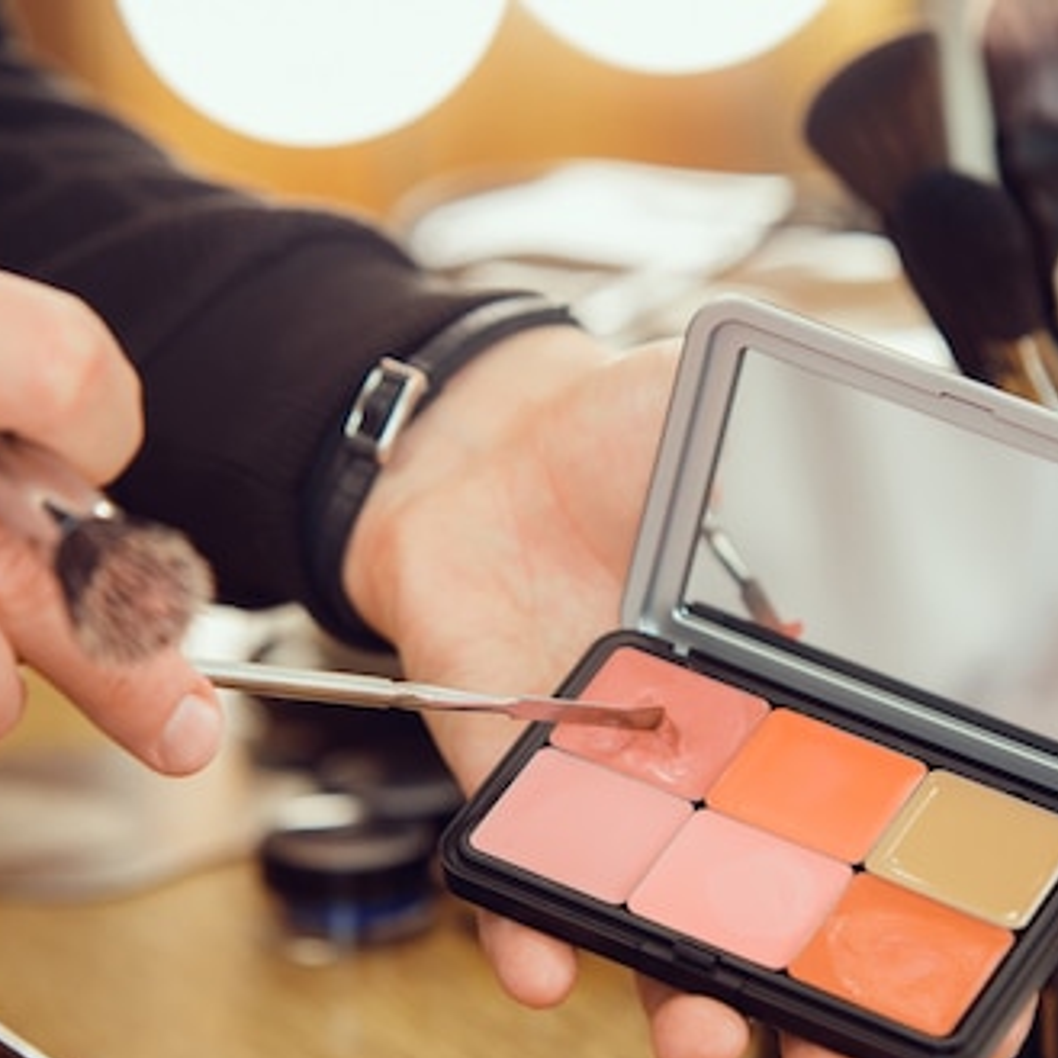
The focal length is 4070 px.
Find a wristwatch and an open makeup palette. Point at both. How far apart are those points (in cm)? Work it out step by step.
Wristwatch: at (377, 442), depth ≈ 78.5 cm
Open makeup palette: at (869, 699), depth ≈ 74.0 cm
Difference across the image ≈ 10.4 cm
Depth difference = 78.5 - 74.0 = 4.5 cm
Total distance = sqrt(difference across the image^2 + depth difference^2) = sqrt(10.4^2 + 4.5^2) = 11.3 cm
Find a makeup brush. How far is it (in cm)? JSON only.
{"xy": [416, 696], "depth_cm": 70.3}
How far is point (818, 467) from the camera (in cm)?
74.1
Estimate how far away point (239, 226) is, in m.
0.81
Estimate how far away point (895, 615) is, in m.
0.74
